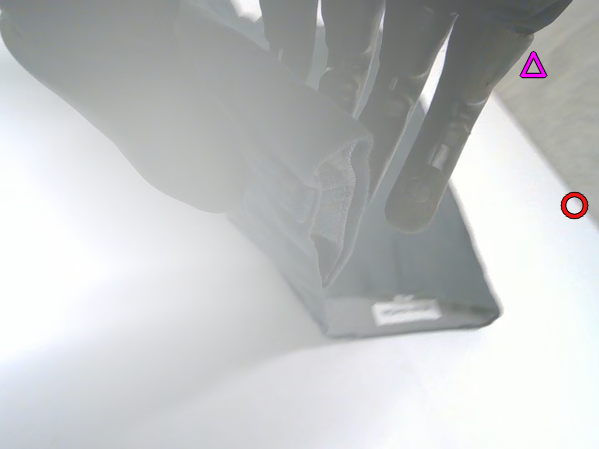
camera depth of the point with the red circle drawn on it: 62 centimetres.
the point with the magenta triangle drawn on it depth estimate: 65 centimetres.
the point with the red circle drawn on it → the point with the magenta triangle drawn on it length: 26 centimetres.
